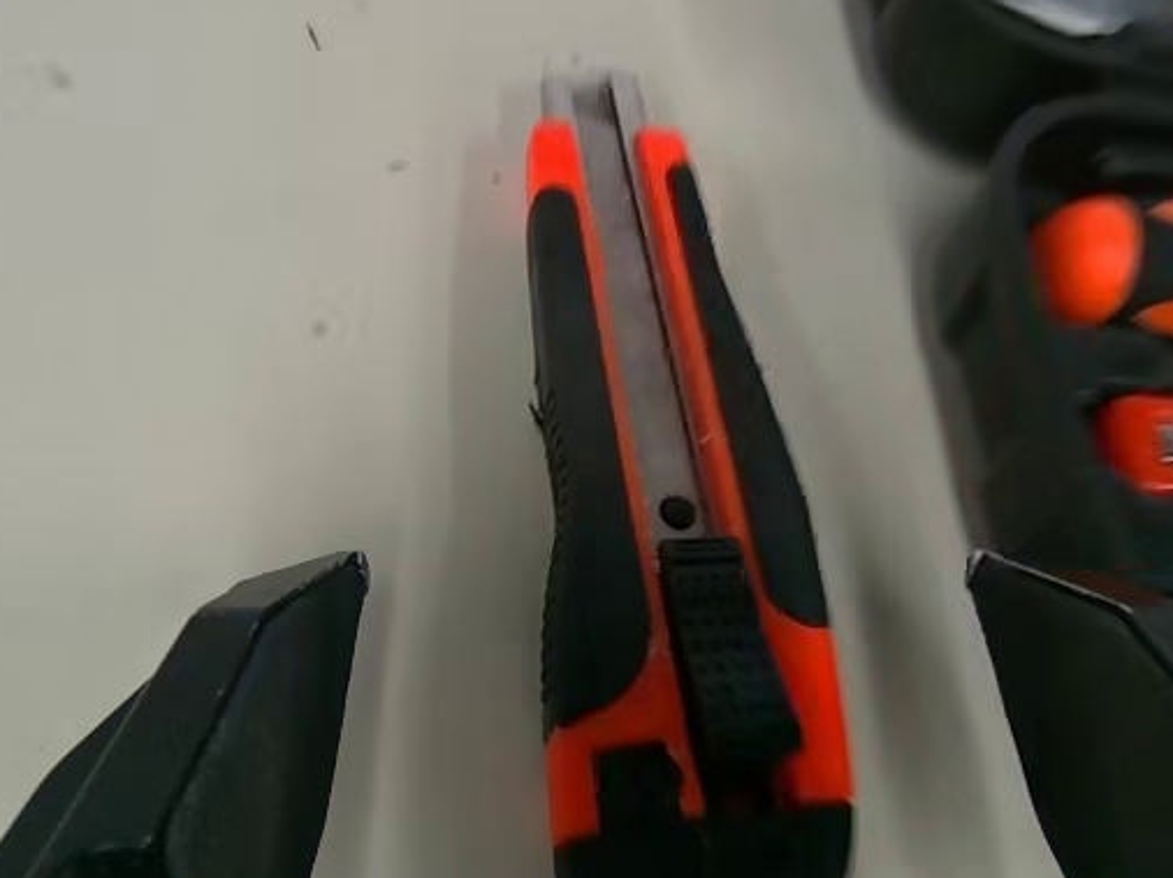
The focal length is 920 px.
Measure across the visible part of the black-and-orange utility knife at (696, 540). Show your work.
Real size ≈ 3.3 cm
Edge pixels: (555, 548), (812, 534)
Size in the image = √((812 - 555)² + (548 - 534)²) = 257 px
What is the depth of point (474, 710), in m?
0.11
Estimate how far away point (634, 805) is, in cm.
10.0
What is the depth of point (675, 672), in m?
0.11
